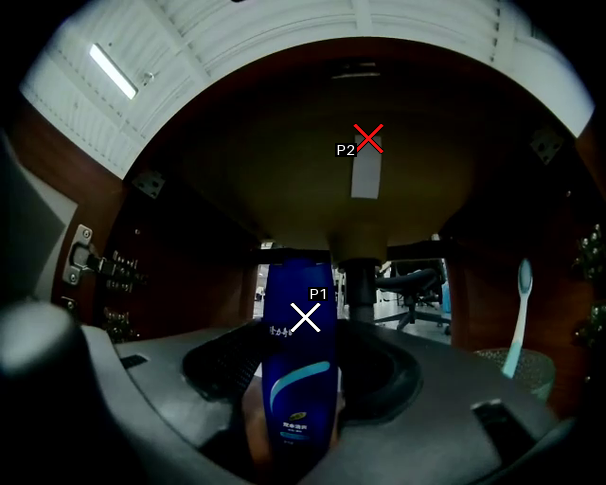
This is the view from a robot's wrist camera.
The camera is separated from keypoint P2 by 108 mm.
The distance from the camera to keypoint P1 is 89 mm.
